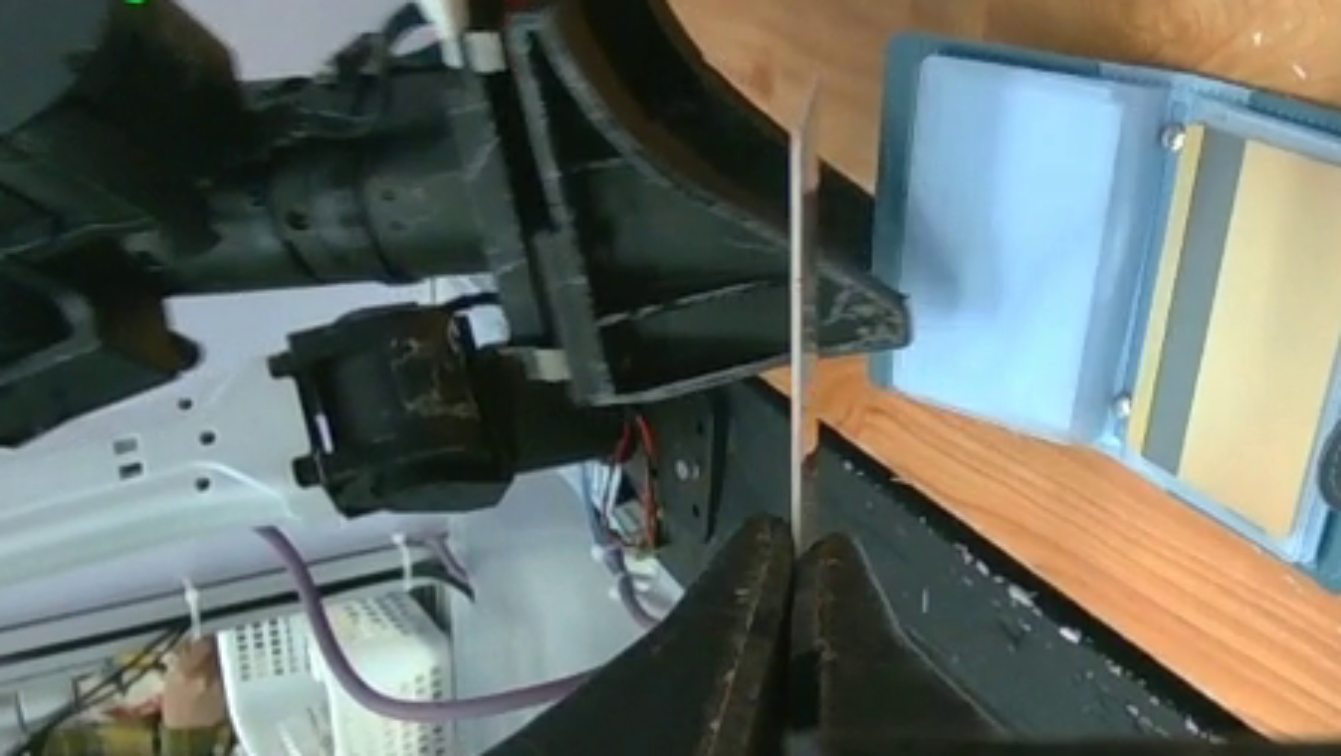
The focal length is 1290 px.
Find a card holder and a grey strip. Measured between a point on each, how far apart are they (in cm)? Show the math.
Card holder: at (1166, 234), depth ~ 31.2 cm
Grey strip: at (1220, 156), depth ~ 29.5 cm
Difference in the image plane ~ 1.8 cm
Depth difference = 31.2 - 29.5 = 1.7 cm
Distance = sqrt(difference in the image plane**2 + depth difference**2) = sqrt(1.8**2 + 1.7**2) = 2.5 cm
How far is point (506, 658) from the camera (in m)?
0.871
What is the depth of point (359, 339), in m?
0.528
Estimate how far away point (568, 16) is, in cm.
28.2
